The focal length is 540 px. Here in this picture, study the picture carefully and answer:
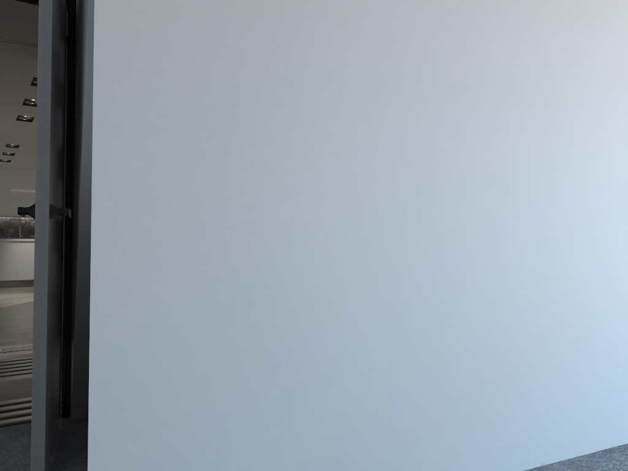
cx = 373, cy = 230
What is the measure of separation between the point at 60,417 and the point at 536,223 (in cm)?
241

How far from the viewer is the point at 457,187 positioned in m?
1.91

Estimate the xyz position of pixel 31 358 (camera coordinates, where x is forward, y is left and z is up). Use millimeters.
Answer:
(4059, 2573, -966)

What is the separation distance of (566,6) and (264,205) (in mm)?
1518

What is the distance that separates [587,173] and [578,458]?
45.0 inches

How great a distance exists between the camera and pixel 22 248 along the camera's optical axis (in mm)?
11173

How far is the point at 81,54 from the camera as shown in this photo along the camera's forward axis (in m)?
2.07

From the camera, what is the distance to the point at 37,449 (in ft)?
5.90

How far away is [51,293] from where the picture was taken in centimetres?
197

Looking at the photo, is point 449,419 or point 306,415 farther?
point 449,419

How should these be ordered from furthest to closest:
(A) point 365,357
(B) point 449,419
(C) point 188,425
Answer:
1. (B) point 449,419
2. (A) point 365,357
3. (C) point 188,425

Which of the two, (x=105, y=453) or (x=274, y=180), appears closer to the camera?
(x=105, y=453)

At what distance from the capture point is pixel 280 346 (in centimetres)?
159

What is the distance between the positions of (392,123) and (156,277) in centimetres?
88

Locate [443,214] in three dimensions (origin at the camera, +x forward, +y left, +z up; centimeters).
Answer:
(188, -25, 5)

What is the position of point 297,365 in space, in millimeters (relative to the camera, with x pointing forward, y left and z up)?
(1615, 229, -404)

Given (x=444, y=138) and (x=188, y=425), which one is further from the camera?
(x=444, y=138)

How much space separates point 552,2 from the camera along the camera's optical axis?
7.09 feet

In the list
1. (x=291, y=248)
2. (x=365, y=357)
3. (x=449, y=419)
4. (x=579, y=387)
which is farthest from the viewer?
(x=579, y=387)

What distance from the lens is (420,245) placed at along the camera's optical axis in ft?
6.01

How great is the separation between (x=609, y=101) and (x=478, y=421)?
1.44m

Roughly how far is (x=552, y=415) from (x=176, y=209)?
159 cm

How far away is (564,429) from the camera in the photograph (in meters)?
2.13
